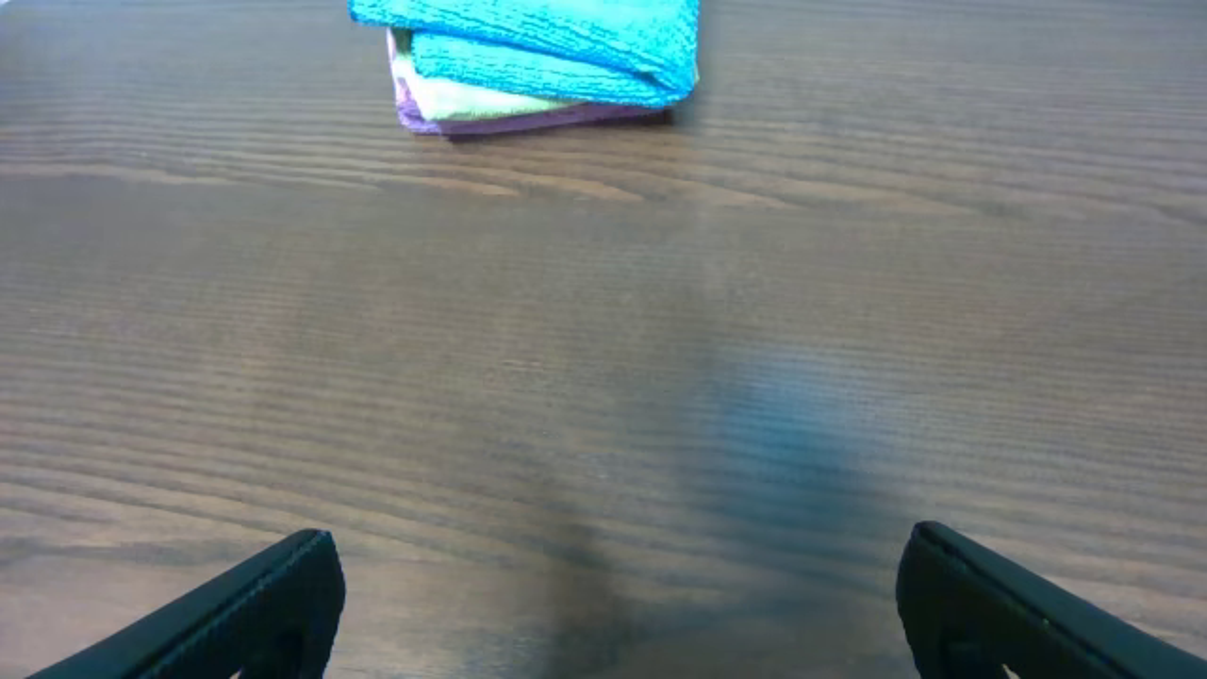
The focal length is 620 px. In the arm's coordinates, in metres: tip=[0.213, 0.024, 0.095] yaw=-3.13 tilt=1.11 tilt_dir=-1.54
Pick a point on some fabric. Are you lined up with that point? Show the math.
Fabric: at (593, 49)
Where the gripper would land, going straight down: (613, 672)
Error right in the image: about -0.009 m
Error up in the image: about 0.242 m
Image right, in the arm's axes = (cos(yaw), sin(yaw)) = (cos(-3.13), sin(-3.13)) = (-1.000, -0.012)
Image up, in the arm's axes = (-sin(yaw), cos(yaw)) = (0.012, -1.000)
Move = error right * image right + error up * image up = -0.009 * (-1.000, -0.012) + 0.242 * (0.012, -1.000) = (0.012, -0.242) m
Target = tip + move = (0.213, 0.024) + (0.012, -0.242) = (0.225, -0.218) m
Distance to move = sqrt(0.012^2 + (-0.242)^2) = 0.242 m
Lined up (within 0.02 m)? 0.242 >= 0.02, so no
